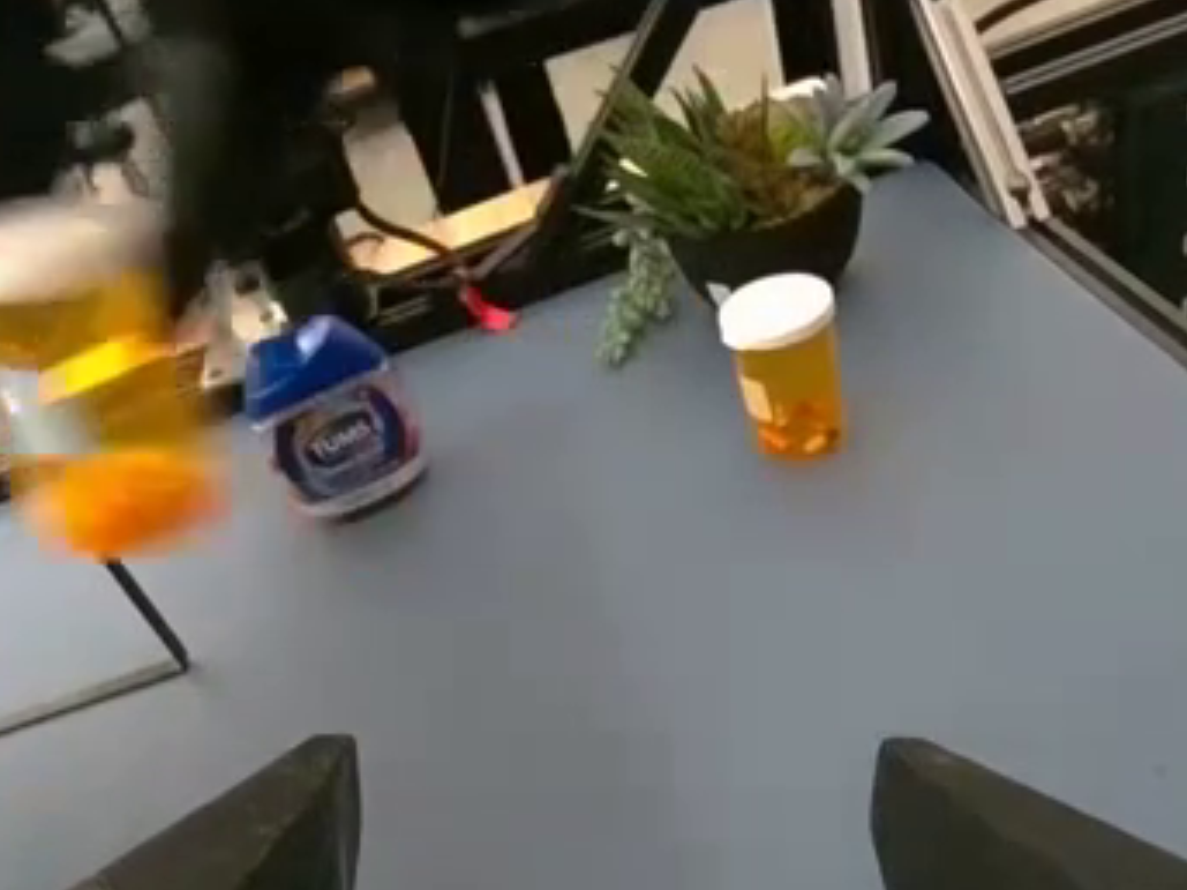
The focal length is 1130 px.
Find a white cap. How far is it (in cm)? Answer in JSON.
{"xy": [773, 313], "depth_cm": 44.9}
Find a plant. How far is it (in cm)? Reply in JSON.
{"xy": [849, 157], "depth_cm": 50.5}
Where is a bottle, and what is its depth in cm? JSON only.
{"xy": [43, 289], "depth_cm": 21.1}
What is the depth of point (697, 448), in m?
0.501
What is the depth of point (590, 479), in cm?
51.2
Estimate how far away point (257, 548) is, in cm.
55.9
